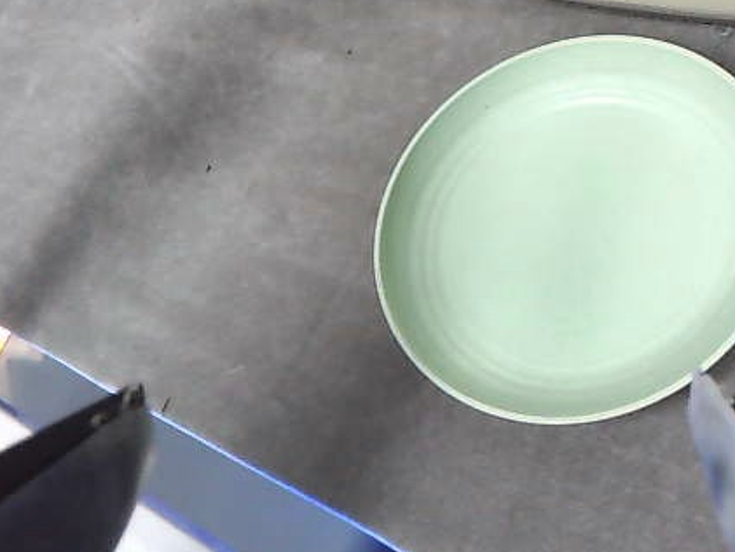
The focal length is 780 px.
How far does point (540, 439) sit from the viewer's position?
0.356m

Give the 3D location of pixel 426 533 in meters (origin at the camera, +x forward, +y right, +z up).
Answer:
(0.367, 0.028, -0.119)

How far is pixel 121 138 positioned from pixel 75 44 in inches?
4.92

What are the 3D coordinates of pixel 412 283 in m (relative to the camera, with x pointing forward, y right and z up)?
(0.402, 0.023, -0.004)

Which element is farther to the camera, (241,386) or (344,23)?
(344,23)

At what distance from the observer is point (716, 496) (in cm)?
12.2

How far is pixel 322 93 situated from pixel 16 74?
1.027 ft

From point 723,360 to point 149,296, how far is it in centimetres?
34.1

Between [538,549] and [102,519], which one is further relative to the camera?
[538,549]

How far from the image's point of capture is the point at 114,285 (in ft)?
1.726

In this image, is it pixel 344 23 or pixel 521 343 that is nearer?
pixel 521 343

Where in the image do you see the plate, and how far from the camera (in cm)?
(582, 226), 37.5 cm

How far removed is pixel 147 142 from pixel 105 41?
0.405 feet

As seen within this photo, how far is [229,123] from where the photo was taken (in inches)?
20.89

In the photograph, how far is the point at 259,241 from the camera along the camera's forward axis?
1.577ft

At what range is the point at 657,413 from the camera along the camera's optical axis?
13.22 inches

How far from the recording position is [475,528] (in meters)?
0.357

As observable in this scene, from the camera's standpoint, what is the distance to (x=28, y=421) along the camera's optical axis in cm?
51.8
